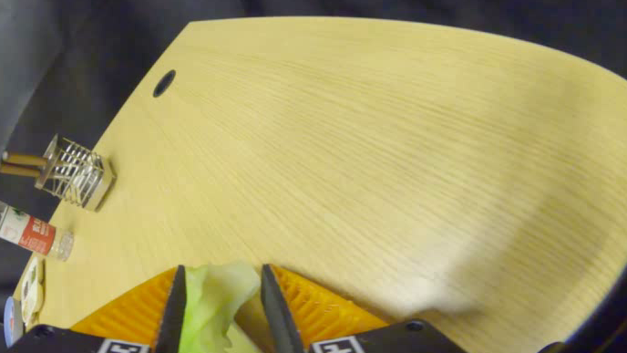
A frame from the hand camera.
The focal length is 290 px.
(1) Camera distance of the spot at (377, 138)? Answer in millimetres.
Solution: 180 millimetres.
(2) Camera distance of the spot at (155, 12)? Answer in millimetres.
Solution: 543 millimetres.
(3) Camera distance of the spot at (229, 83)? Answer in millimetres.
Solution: 298 millimetres.
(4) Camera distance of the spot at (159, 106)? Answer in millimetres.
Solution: 376 millimetres.
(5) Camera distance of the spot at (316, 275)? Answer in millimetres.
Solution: 157 millimetres.
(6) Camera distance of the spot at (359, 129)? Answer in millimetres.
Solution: 189 millimetres.
